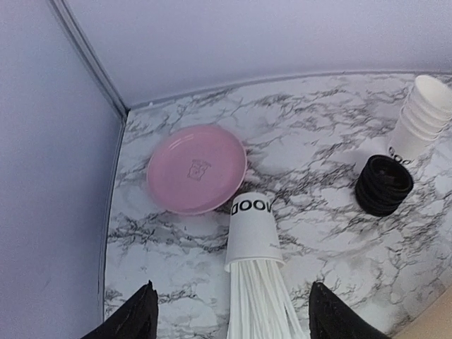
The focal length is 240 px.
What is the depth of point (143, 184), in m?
0.479
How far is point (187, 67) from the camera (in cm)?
55.3
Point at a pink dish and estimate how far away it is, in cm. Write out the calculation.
Pixel: (196, 169)
Endpoints: (148, 184), (245, 154)
Size in the image = sqrt((245 - 148)**2 + (184 - 154)**2) = 102 px
Actual size ~ 19.9 cm
Depth = focal length * actual size / size in the image = 240 * 19.9 / 102 = 46.8 cm
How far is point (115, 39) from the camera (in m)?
0.454
